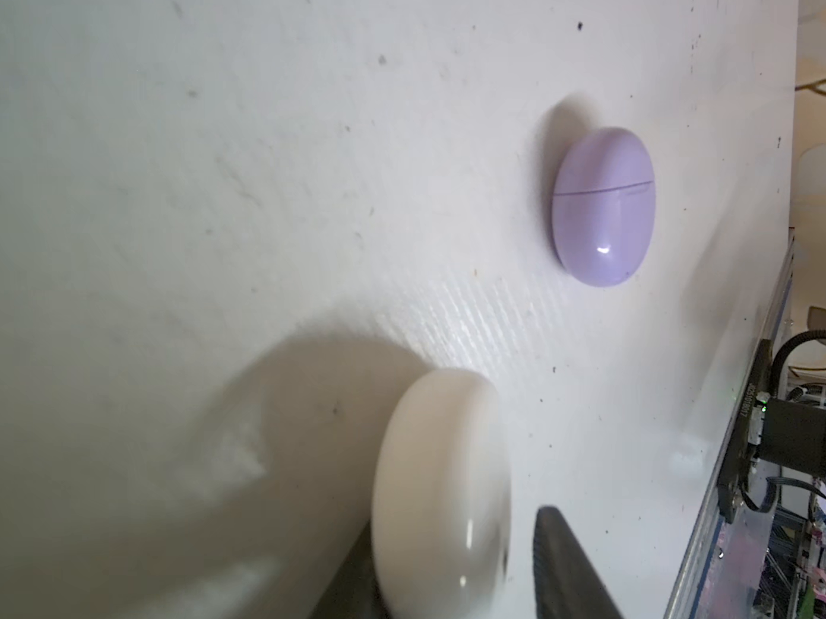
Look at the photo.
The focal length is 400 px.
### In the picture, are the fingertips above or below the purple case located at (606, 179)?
In the picture, the fingertips are below the purple case located at (606, 179).

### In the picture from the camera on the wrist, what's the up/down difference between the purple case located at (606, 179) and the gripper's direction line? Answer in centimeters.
Just 6.5 centimeters up.

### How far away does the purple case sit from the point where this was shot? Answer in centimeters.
Somewhere near 11.9 centimeters.

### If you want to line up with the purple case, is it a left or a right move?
Looks like right.

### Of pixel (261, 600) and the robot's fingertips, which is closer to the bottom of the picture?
Pixel (261, 600) is nearer the bottom of the picture than the robot's fingertips.

